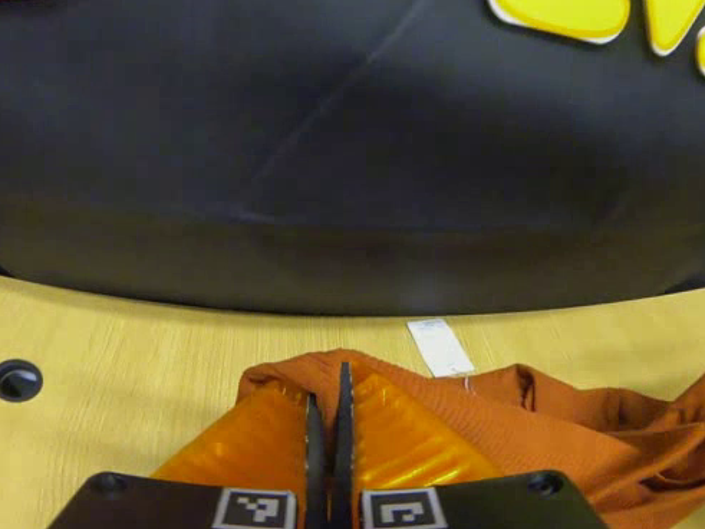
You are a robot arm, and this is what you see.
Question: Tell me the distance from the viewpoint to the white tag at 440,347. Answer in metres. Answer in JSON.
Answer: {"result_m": 0.486}

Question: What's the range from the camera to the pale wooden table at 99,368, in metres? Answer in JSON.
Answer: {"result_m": 0.378}

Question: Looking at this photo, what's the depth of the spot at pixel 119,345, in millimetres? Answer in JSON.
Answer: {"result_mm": 405}

